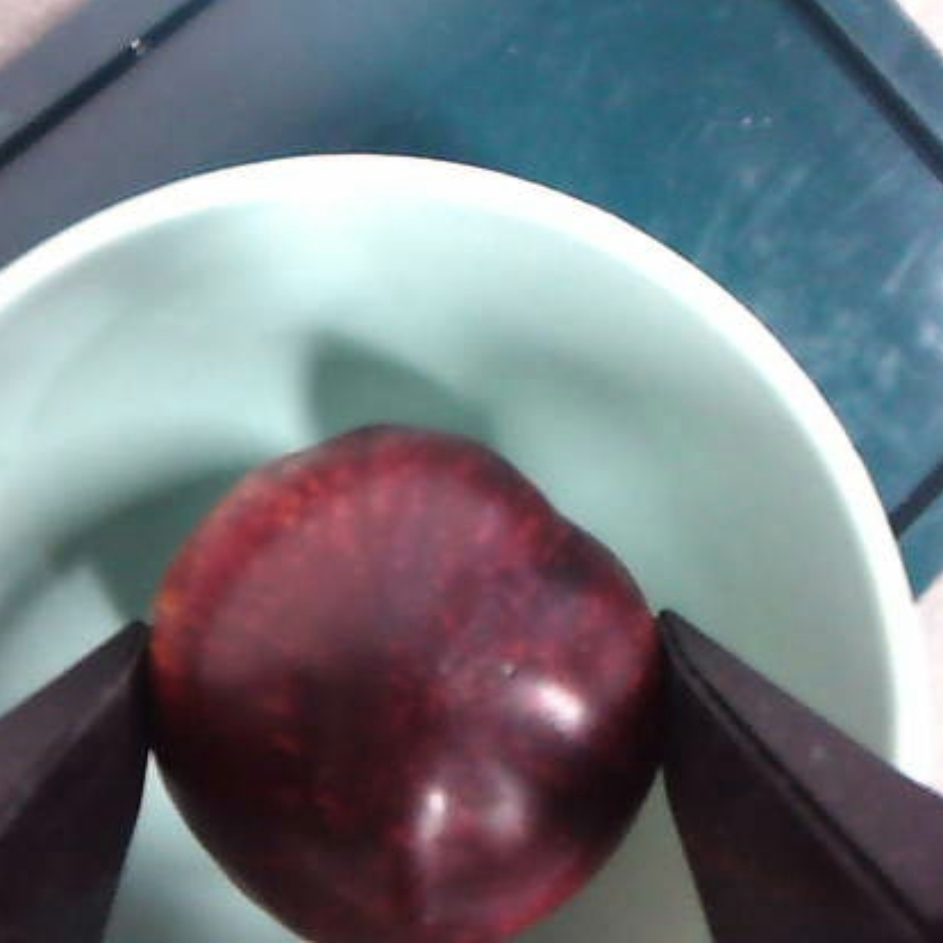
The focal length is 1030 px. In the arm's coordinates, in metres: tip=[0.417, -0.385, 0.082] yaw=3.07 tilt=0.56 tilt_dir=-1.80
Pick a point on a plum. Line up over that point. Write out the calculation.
Plum: at (407, 680)
Spot straight below the gripper: (416, 647)
Error right in the picture ≈ -0.003 m
Error up in the picture ≈ -0.002 m
Picture right, in the arm's axes = (cos(yaw), sin(yaw)) = (cos(3.07), sin(3.07)) = (-0.997, 0.072)
Picture up, in the arm's axes = (-sin(yaw), cos(yaw)) = (-0.072, -0.997)
Move = error right * picture right + error up * picture up = -0.003 * (-0.997, 0.072) + (-0.002) * (-0.072, -0.997) = (0.003, 0.002) m
Target = tip + move = (0.417, -0.385) + (0.003, 0.002) = (0.420, -0.383) m
Length of the move = sqrt(0.003^2 + 0.002^2) = 0.004 m
Lined up before moving (within 0.02 m)? 0.004 < 0.02, so yes
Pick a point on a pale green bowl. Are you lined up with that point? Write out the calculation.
Pale green bowl: at (7, 444)
Spot straight below the gripper: (416, 647)
Error right in the picture ≈ -0.049 m
Error up in the picture ≈ 0.025 m
Picture right, in the arm's axes = (cos(yaw), sin(yaw)) = (cos(3.07), sin(3.07)) = (-0.997, 0.072)
Picture up, in the arm's axes = (-sin(yaw), cos(yaw)) = (-0.072, -0.997)
Move = error right * picture right + error up * picture up = -0.049 * (-0.997, 0.072) + 0.025 * (-0.072, -0.997) = (0.047, -0.028) m
Target = tip + move = (0.417, -0.385) + (0.047, -0.028) = (0.464, -0.413) m
Length of the move = sqrt(0.047^2 + (-0.028)^2) = 0.055 m
Lined up (within 0.02 m)? 0.055 >= 0.02, so no
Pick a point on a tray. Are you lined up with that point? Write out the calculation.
Tray: at (621, 57)
Spot straight below the gripper: (416, 647)
Error right in the picture ≈ 0.040 m
Error up in the picture ≈ 0.097 m
Picture right, in the arm's axes = (cos(yaw), sin(yaw)) = (cos(3.07), sin(3.07)) = (-0.997, 0.072)
Picture up, in the arm's axes = (-sin(yaw), cos(yaw)) = (-0.072, -0.997)
Move = error right * picture right + error up * picture up = 0.040 * (-0.997, 0.072) + 0.097 * (-0.072, -0.997) = (-0.047, -0.094) m
Target = tip + move = (0.417, -0.385) + (-0.047, -0.094) = (0.370, -0.479) m
Length of the move = sqrt((-0.047)^2 + (-0.094)^2) = 0.105 m
Lined up (within 0.02 m)? 0.105 >= 0.02, so no
